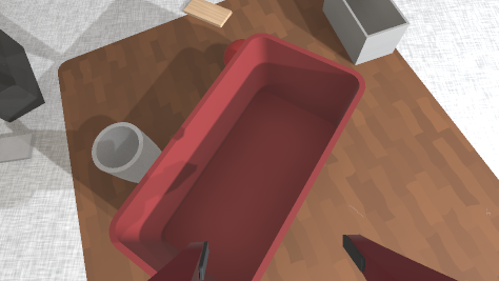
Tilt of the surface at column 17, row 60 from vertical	0°
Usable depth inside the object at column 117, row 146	5.7 centimeters
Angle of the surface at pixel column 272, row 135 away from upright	90°
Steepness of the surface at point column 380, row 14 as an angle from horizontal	90°
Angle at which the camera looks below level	69°
